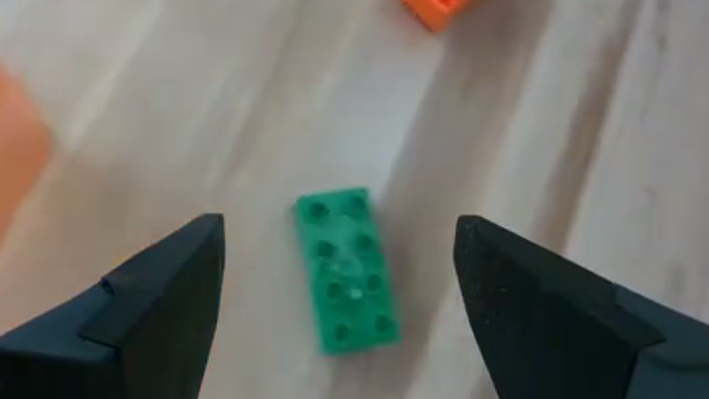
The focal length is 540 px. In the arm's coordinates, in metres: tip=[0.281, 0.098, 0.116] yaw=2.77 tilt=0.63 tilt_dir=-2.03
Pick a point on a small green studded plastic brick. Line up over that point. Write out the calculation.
Small green studded plastic brick: pixel (335, 212)
Where the gripper would land: (311, 273)
Error right in the picture ≈ 0.010 m
Error up in the picture ≈ 0.024 m
Picture right, in the arm's axes = (cos(yaw), sin(yaw)) = (cos(2.77), sin(2.77)) = (-0.932, 0.363)
Picture up, in the arm's axes = (-sin(yaw), cos(yaw)) = (-0.363, -0.932)
Move = error right * picture right + error up * picture up = 0.010 * (-0.932, 0.363) + 0.024 * (-0.363, -0.932) = (-0.018, -0.019) m
Target = tip + move = (0.281, 0.098) + (-0.018, -0.019) = (0.263, 0.079) m
Length of the move = sqrt((-0.018)^2 + (-0.019)^2) = 0.026 m
Lined up before moving (within 0.02 m)? 0.026 >= 0.02, so no
